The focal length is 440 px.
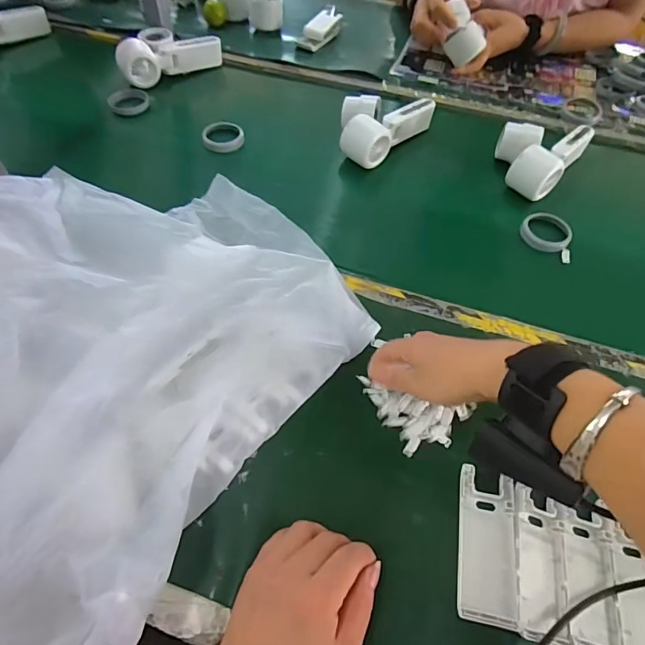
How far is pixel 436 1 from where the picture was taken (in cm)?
72.4

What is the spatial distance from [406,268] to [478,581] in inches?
14.34

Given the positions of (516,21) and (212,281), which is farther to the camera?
(516,21)

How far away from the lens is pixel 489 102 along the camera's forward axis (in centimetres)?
72.3

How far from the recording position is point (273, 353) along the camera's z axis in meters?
0.388

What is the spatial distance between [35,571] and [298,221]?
435 millimetres

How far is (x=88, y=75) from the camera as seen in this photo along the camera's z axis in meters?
1.039

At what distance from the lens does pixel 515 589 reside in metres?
0.304

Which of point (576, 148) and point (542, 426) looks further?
point (576, 148)

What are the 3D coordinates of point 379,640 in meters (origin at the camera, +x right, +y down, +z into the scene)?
(0.039, 0.218, 0.302)

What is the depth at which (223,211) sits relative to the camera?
525mm

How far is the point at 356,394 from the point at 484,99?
1.966ft

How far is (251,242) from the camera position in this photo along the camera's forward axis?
513 mm

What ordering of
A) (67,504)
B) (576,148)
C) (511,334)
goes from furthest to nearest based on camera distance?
(576,148)
(511,334)
(67,504)

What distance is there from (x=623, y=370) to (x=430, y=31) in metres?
0.628

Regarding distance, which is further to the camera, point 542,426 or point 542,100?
point 542,100

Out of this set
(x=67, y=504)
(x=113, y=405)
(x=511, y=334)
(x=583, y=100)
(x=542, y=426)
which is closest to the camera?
(x=542, y=426)

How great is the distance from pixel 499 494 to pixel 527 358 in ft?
0.477

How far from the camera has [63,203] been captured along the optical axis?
45.0 centimetres

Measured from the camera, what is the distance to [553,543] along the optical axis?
13.14 inches

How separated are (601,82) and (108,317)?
0.888 metres

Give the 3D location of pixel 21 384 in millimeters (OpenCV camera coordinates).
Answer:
(-228, 47, 335)

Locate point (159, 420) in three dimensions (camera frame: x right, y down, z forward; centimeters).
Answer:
(-13.0, 7.8, 35.1)
